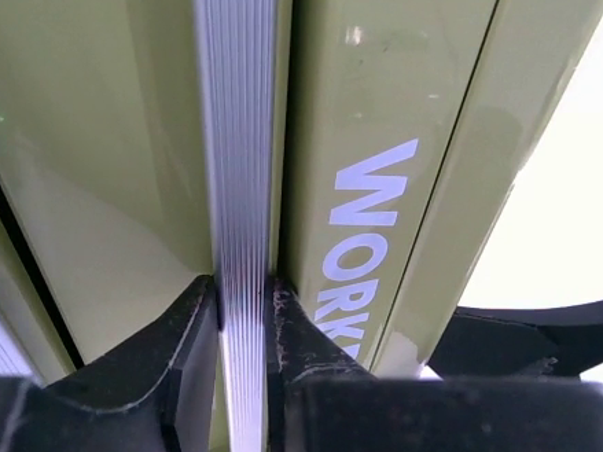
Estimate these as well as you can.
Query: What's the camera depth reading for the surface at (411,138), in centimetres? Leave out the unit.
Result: 10.6
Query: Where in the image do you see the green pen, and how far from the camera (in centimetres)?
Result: Not in view
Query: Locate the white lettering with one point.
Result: (367,245)
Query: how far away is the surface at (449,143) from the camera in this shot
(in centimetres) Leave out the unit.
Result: 11.0
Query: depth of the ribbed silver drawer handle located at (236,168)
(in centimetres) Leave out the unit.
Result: 10.7
